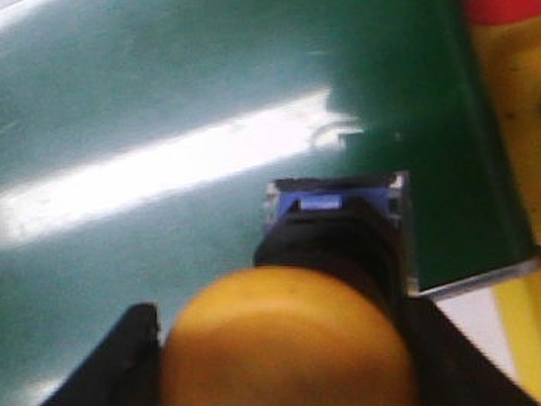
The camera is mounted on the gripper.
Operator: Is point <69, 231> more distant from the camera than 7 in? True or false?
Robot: true
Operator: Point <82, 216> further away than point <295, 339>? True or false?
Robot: true
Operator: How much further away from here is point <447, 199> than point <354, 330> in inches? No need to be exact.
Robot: ~7 in
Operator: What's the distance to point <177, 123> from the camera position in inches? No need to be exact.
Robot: ~11 in
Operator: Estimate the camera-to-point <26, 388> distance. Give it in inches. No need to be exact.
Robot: ~12 in
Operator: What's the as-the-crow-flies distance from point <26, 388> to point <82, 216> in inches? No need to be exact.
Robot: ~3 in
